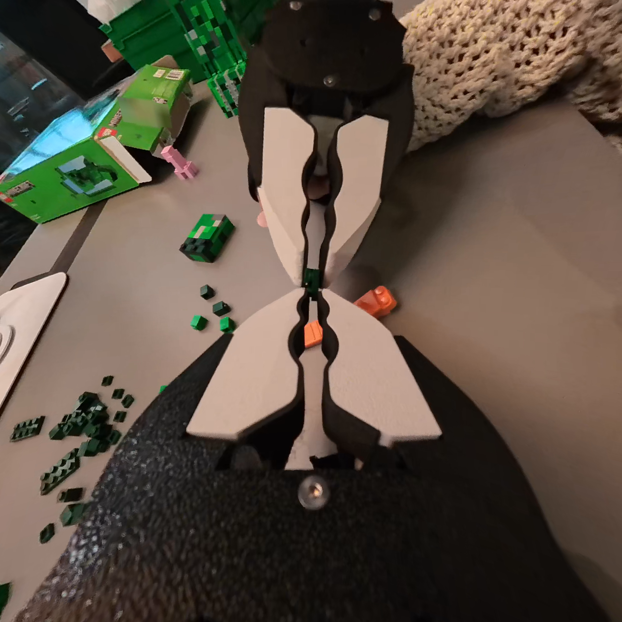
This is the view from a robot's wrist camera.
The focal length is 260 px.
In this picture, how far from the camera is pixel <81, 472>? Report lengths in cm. 19.5 centimeters or so.
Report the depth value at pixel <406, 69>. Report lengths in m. The depth is 0.138 meters.
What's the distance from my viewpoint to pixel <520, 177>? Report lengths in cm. It's about 18.2 centimeters away.
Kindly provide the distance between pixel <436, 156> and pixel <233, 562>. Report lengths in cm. ~27.1 centimeters
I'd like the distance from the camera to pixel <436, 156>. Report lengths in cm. 21.9 centimeters from the camera.
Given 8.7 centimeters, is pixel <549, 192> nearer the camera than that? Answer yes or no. no
